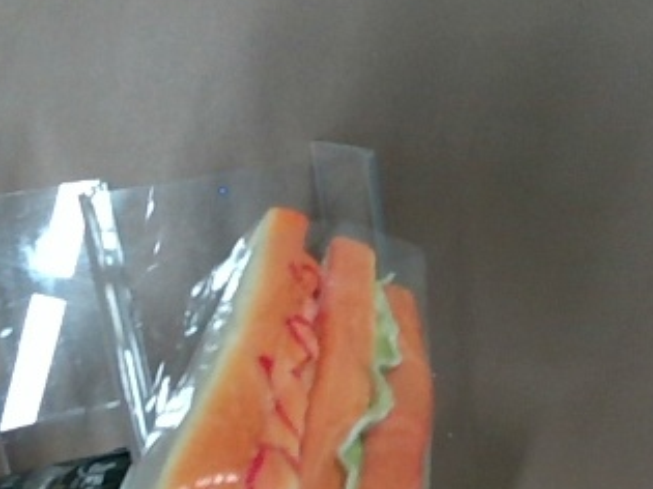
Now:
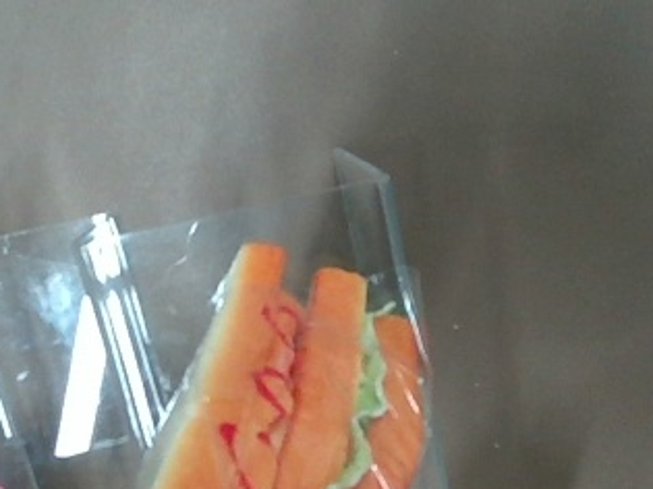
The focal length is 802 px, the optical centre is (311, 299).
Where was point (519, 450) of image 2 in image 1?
[471, 440]
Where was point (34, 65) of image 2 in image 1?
[27, 41]
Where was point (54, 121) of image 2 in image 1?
[44, 97]
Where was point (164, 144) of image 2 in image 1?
[150, 126]
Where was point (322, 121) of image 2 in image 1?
[302, 114]
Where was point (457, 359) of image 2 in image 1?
hidden
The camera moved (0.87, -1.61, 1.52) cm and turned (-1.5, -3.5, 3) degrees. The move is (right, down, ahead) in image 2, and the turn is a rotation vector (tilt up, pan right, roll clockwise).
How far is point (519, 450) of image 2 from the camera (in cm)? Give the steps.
In image 1: (471, 440)
Lens distortion: small
With the camera's turn undone = (471, 440) rotated by (1.5, 3.5, -3) degrees = (529, 410)
Parallax in y = 410 - 450 = -40 px
Pixels from centre = 410 - 299 = 111 px
Depth = (focal length * move down - pixels from centre * move ahead) / parallax = (802 * (-1.61) - 111 * 1.52) / (-40) = (-1291.22 - 168.72) / (-40) = -1459.94 / (-40) = 36.5 cm
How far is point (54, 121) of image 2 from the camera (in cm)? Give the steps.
In image 1: (44, 97)
Lens distortion: small
With the camera's turn undone = (44, 97) rotated by (1.5, 3.5, -3) degrees = (85, 91)
Parallax in x = 85 - 54 = 31 px
Pixels from centre = 85 - 311 = -226 px
Depth = (focal length * move right - pixels from centre * move ahead) / parallax = (802 * 0.87 - (-226) * 1.52) / 31 = (697.74 - (-343.52)) / 31 = 1041.26 / 31 = 33.6 cm
